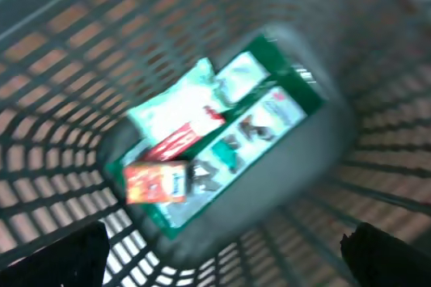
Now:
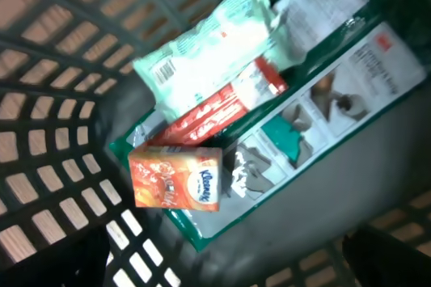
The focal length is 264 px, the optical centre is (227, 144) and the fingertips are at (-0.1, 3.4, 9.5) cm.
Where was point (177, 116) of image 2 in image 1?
[156, 143]
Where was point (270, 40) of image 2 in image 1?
[213, 96]
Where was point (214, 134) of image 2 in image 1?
[181, 153]
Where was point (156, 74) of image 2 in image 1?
[142, 117]
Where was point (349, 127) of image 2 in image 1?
[265, 146]
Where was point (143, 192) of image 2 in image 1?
[134, 191]
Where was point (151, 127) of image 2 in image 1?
[138, 152]
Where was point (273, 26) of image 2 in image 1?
[214, 88]
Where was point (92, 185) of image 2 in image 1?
[97, 190]
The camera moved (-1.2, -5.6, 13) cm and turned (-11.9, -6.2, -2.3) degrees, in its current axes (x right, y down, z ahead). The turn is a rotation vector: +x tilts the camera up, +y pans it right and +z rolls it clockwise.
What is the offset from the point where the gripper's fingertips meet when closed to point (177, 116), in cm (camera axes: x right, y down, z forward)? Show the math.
Same point in image 1: (156, 143)
Lens distortion: small
Without the rotation = (156, 143) rotated by (11.9, 6.2, 2.3) degrees = (186, 86)
Shift in y = 86 - 116 = -30 px
Pixels from centre = 86 - 144 = -58 px
Depth = (focal length * move down - pixels from centre * move ahead) / shift = (264 * (-5.6) - (-58) * 13) / (-30) = (-1478.4 - (-754)) / (-30) = -724.4 / (-30) = 24.1 cm
Right of the camera = (x - centre x) * depth / focal length = (177 - 227) * 24.1 / 264 = -4.6 cm
Down from the camera = (y - centre y) * depth / focal length = (116 - 144) * 24.1 / 264 = -2.6 cm
Offset = (right, down, depth) - fingertips = (-4.6, -2.6, 24.1) - (-0.1, 3.4, 9.5) = (-4.5, -6.0, 14.6) cm
If I closed now, would that point be between the fingertips? no
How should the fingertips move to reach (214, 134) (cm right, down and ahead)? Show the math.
Same point in image 1: (181, 153)
Lens distortion: small
Without the rotation = (181, 153) rotated by (11.9, 6.2, 2.3) degrees = (210, 97)
Shift in y = 97 - 134 = -37 px
Pixels from centre = 97 - 144 = -47 px
Depth = (focal length * move down - pixels from centre * move ahead) / shift = (264 * (-5.6) - (-47) * 13) / (-37) = (-1478.4 - (-611)) / (-37) = -867.4 / (-37) = 23.4 cm
Right of the camera = (x - centre x) * depth / focal length = (214 - 227) * 23.4 / 264 = -1.2 cm
Down from the camera = (y - centre y) * depth / focal length = (134 - 144) * 23.4 / 264 = -0.9 cm
Offset = (right, down, depth) - fingertips = (-1.2, -0.9, 23.4) - (-0.1, 3.4, 9.5) = (-1.1, -4.3, 13.9) cm
If I closed now, would that point be between the fingertips? no
